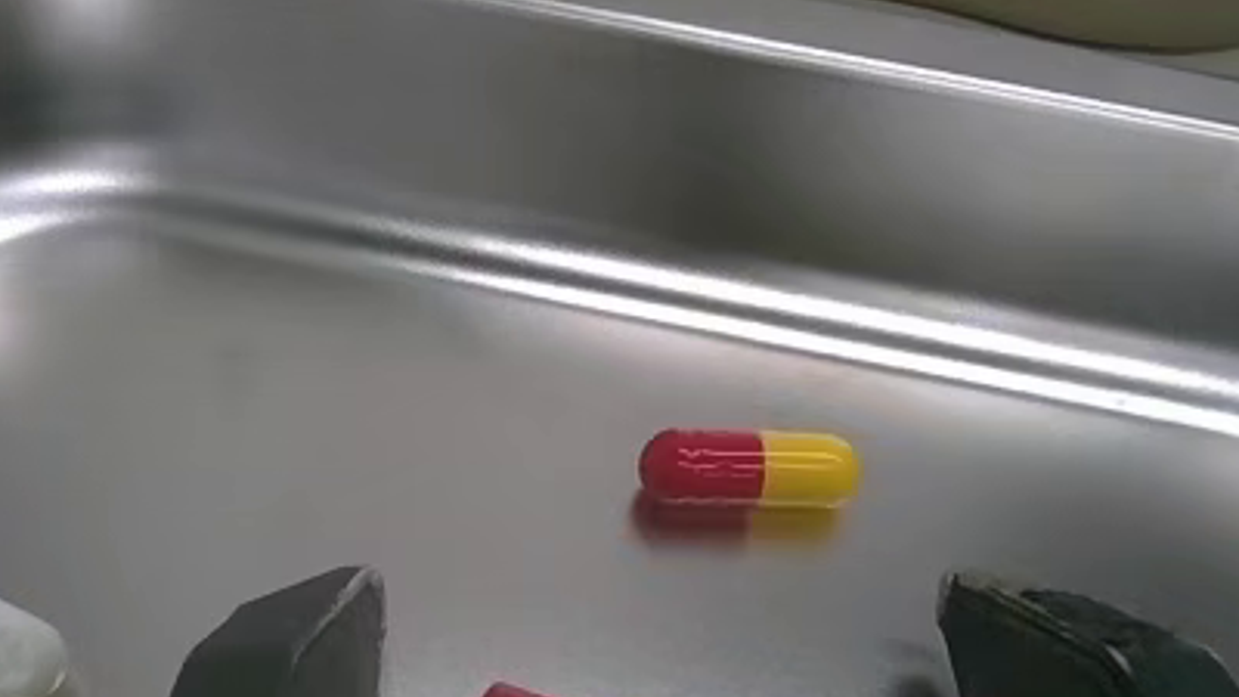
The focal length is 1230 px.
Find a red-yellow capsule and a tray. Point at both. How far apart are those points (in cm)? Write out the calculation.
Red-yellow capsule: at (689, 466), depth ≈ 11.0 cm
Tray: at (153, 258), depth ≈ 12.8 cm
Offset in the image plane ≈ 5.9 cm
Depth offset = 12.8 − 11.0 = 1.8 cm
Total distance = √(offset in the image plane² + depth offset²) = √(5.9² + 1.8²) = 6.2 cm
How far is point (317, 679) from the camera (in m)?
0.09
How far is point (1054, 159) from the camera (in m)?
0.12
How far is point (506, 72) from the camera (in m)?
0.12
